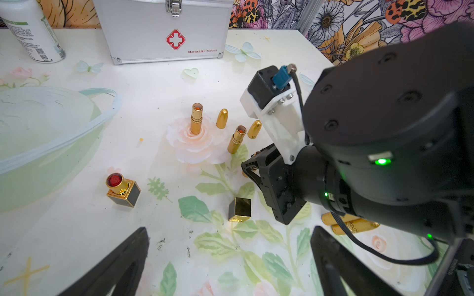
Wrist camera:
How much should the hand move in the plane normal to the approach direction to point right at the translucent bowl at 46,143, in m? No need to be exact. 0.27 metres left and 0.02 metres down
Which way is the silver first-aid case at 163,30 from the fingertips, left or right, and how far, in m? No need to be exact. 0.14 metres left
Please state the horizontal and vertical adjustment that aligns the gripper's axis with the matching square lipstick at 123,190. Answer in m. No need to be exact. 0.13 metres left and 0.04 metres down
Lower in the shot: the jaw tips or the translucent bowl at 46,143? the jaw tips
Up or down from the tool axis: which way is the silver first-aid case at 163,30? up
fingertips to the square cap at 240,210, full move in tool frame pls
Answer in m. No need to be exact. 0.01 metres right, 0.09 metres down and 0.10 metres forward
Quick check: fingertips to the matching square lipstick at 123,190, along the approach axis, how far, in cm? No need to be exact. approximately 9 centimetres
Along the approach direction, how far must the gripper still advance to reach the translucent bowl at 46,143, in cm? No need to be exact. approximately 15 centimetres
